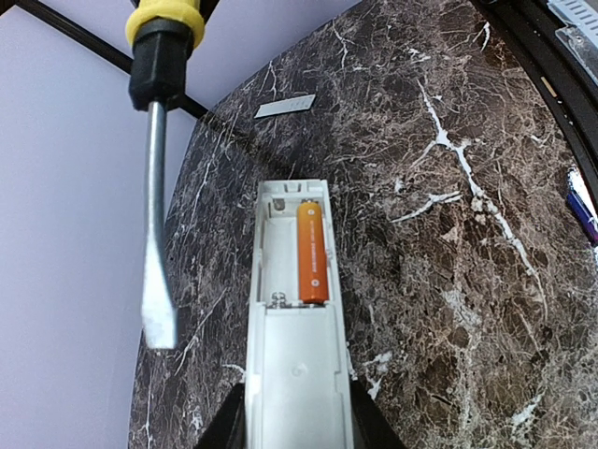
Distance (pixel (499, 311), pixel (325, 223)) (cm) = 17
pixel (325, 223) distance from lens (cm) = 12
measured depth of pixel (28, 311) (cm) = 44
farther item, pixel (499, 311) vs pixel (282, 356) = pixel (499, 311)
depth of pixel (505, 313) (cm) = 19
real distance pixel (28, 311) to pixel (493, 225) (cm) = 70
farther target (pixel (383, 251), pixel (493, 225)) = pixel (383, 251)
